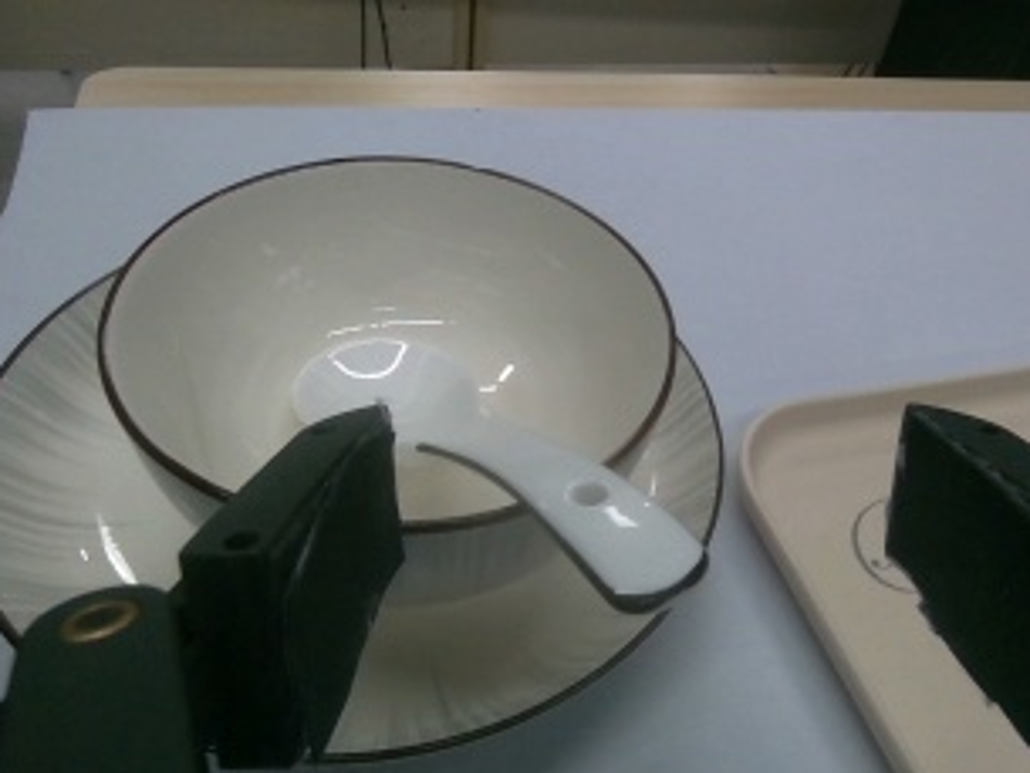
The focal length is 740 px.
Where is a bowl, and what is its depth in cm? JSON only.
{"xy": [339, 258], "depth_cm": 18.7}
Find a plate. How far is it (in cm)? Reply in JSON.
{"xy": [75, 514], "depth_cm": 17.0}
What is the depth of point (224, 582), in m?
0.07
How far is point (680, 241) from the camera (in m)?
0.32
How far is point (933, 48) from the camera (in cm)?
132.1
